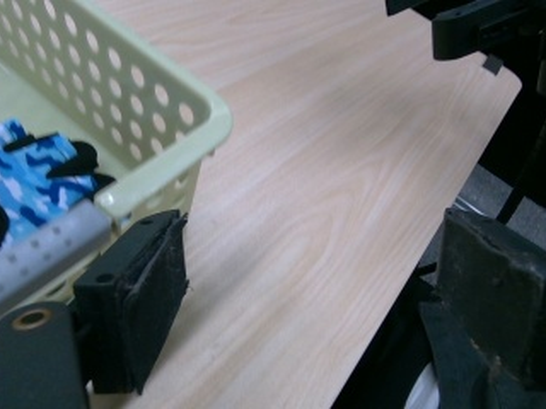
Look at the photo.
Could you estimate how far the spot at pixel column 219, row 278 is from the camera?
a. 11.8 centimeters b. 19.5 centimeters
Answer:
b. 19.5 centimeters
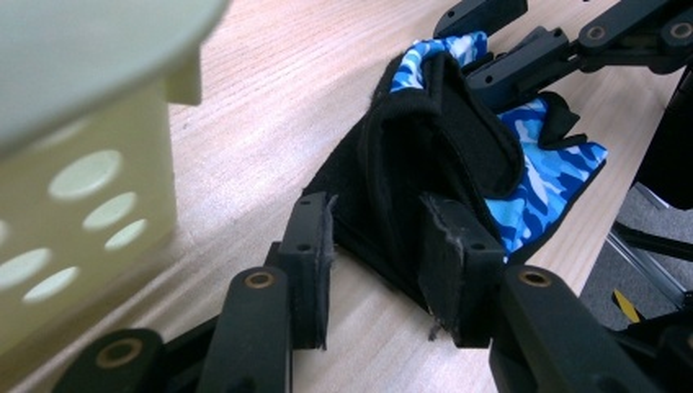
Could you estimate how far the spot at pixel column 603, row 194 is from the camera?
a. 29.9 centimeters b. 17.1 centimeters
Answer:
b. 17.1 centimeters
